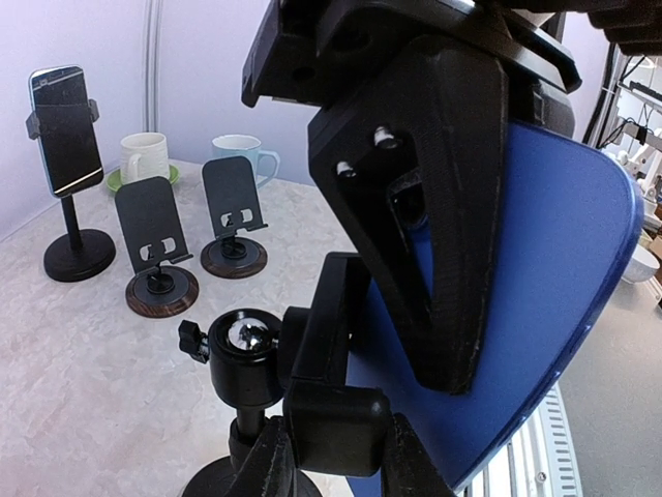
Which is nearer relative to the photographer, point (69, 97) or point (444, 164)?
point (444, 164)

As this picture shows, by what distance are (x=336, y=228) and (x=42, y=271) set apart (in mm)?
468

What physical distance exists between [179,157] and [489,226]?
92.1cm

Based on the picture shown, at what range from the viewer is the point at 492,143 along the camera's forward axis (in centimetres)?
6.6

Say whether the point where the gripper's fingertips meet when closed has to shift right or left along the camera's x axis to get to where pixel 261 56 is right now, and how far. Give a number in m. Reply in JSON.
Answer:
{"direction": "left", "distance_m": 0.019}

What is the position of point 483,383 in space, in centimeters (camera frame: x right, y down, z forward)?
(3.5, 3.1, 7.6)

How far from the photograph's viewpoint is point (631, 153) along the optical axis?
3.052 ft

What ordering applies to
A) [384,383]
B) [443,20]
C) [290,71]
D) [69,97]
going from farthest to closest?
[69,97]
[384,383]
[290,71]
[443,20]

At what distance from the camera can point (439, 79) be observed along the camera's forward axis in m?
0.061

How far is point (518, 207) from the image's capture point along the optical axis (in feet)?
0.224

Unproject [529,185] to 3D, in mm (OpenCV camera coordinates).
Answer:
(40, -13, 66)

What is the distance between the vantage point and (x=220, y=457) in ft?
0.861

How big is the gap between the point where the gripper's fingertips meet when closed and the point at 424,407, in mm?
26

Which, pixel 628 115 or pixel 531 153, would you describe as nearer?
pixel 531 153

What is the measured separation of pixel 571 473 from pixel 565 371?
155 millimetres

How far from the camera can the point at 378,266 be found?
0.322ft

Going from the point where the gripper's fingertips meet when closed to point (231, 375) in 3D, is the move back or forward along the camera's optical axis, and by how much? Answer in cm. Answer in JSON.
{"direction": "forward", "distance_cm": 2.0}

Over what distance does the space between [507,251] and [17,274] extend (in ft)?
1.875

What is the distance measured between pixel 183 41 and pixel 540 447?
3.180ft

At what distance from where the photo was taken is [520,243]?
0.068 meters

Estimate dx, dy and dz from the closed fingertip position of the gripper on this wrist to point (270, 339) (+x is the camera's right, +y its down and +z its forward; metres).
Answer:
(-0.022, -0.020, 0.027)

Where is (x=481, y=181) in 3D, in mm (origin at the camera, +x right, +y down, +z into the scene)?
(29, -13, 67)

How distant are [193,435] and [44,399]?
16.0 centimetres

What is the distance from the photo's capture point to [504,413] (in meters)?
0.070

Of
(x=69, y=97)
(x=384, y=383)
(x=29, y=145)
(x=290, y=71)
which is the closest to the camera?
(x=290, y=71)

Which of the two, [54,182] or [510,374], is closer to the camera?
[510,374]

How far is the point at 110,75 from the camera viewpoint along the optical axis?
0.620m
